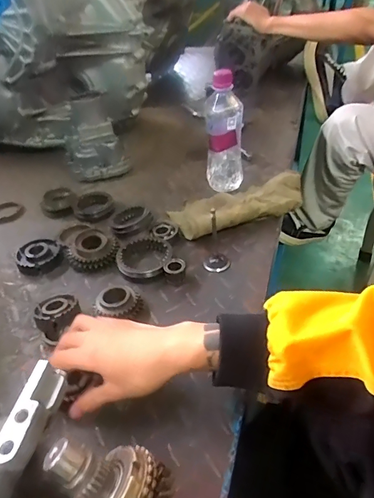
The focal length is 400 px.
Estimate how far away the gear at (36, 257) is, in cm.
61.8
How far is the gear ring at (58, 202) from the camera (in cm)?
71.6
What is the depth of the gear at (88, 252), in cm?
60.4
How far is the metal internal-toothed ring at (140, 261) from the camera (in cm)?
58.5
